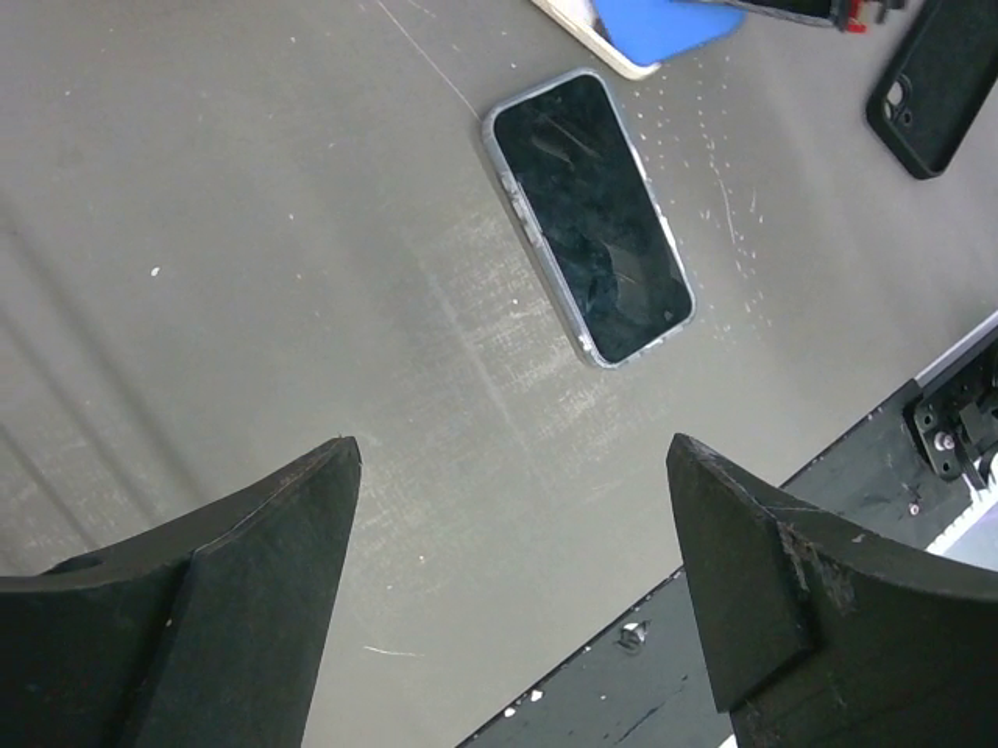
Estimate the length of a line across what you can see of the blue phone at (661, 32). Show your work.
Actual size ~ 6.3 cm
Endpoints: (607, 32), (732, 32)
Size in pixels = 732 - 607 = 125 px
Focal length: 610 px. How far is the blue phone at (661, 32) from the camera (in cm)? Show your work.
Depth = focal length * actual size / size in pixels = 610 * 6.3 / 125 = 30.7 cm
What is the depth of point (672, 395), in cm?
36.1
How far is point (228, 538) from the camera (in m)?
0.086
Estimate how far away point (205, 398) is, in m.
0.276
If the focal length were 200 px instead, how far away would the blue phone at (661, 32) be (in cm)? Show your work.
Depth = focal length * actual size / size in pixels = 200 * 6.3 / 125 = 10.1 cm
